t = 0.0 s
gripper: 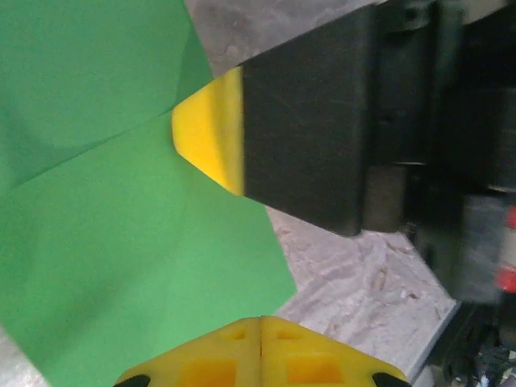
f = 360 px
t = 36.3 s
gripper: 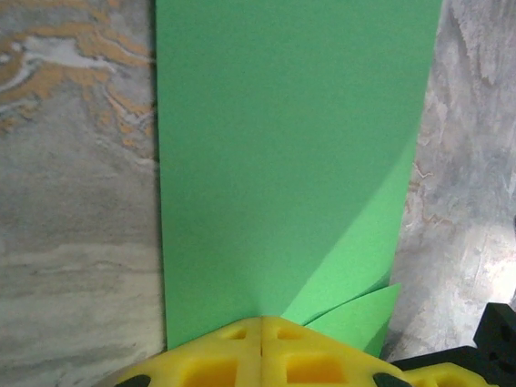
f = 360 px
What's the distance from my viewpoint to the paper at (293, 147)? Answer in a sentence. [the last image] From where the picture was taken, the paper at (293, 147) is about 8.7 cm away.
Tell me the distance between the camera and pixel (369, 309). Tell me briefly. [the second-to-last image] In camera coordinates, pixel (369, 309) has a depth of 20.9 cm.
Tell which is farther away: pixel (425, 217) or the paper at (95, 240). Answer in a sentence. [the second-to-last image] Out of pixel (425, 217) and the paper at (95, 240), the one further from the camera is the paper at (95, 240).
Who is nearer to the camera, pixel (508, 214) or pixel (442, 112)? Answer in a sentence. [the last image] Between pixel (508, 214) and pixel (442, 112), the one more in the foreground is pixel (442, 112).
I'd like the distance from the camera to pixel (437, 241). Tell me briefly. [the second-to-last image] The camera depth at pixel (437, 241) is 8.6 cm.
